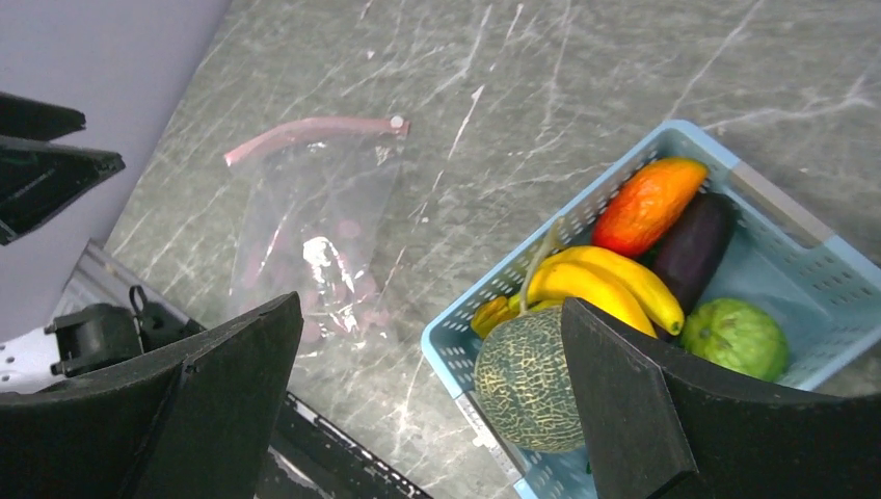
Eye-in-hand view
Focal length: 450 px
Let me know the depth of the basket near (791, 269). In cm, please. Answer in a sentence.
The photo places the basket at a depth of 37.0 cm.
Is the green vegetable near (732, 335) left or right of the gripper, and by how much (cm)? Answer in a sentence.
The off-center distance of the green vegetable near (732, 335) from the gripper centerline is 21.6 cm right.
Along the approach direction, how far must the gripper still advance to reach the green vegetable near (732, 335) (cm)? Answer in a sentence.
The fingertips would draw even with the green vegetable near (732, 335) after a forward move of 8.3 cm.
